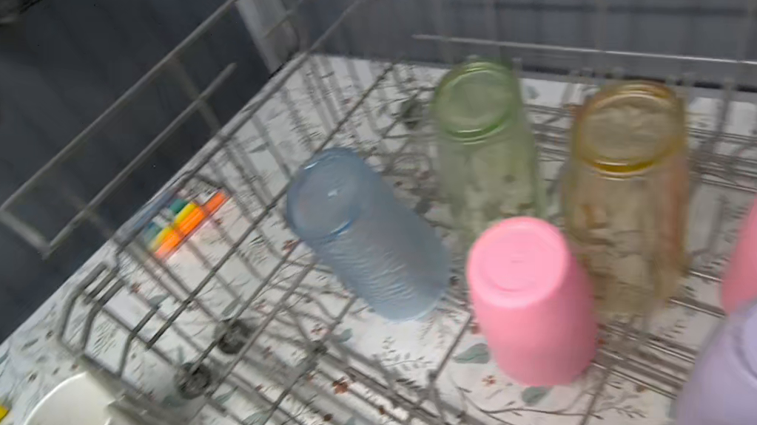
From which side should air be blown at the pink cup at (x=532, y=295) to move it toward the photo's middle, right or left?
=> Right
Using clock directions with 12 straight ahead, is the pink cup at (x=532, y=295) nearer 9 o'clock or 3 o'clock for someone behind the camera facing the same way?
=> 3 o'clock
